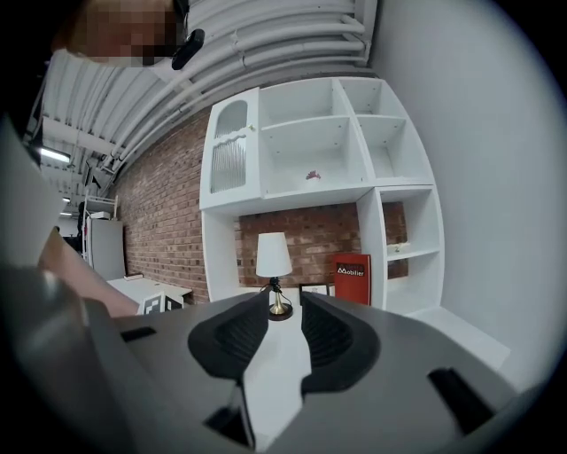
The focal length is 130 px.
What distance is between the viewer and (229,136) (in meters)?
0.526

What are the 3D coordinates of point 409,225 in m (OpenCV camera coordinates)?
(0.633, -0.003, 0.540)

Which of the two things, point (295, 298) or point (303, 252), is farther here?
point (303, 252)

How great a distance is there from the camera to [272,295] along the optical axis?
68.2 centimetres

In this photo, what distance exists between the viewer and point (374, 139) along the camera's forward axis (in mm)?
572

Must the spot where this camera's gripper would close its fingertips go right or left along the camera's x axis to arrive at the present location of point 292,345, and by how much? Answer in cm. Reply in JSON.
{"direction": "right", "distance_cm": 3.0}

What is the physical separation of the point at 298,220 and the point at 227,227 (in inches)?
16.01

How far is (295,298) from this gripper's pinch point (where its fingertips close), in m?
0.653

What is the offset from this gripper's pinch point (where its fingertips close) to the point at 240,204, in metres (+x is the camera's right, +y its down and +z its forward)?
(-0.180, -0.143, 0.425)

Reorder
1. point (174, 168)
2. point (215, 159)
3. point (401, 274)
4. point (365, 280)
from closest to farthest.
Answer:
point (365, 280)
point (215, 159)
point (401, 274)
point (174, 168)

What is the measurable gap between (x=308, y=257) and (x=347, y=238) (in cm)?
24.8

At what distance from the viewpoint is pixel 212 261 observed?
56.2 cm

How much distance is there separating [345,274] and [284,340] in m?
0.377

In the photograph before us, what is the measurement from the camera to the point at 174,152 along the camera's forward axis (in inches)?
43.17

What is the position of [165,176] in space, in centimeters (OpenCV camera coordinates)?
(-128.8, -52.7, 109.4)

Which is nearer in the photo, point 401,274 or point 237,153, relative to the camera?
point 237,153

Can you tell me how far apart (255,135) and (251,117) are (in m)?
0.126

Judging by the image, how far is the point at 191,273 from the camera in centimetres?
93.0

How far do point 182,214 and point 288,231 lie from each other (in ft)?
3.054

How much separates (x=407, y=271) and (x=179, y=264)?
1.694 m

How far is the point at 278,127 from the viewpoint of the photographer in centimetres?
50.6

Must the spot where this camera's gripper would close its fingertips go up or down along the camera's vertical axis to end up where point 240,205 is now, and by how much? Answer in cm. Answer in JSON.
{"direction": "up", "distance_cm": 14.1}

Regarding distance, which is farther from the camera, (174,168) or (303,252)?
(174,168)

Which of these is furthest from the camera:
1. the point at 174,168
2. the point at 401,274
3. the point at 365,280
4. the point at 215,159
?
the point at 174,168

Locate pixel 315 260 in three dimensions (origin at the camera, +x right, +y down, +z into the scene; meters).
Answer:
(0.171, 0.195, 0.742)

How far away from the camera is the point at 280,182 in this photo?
2.424 ft

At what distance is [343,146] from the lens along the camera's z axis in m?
0.616
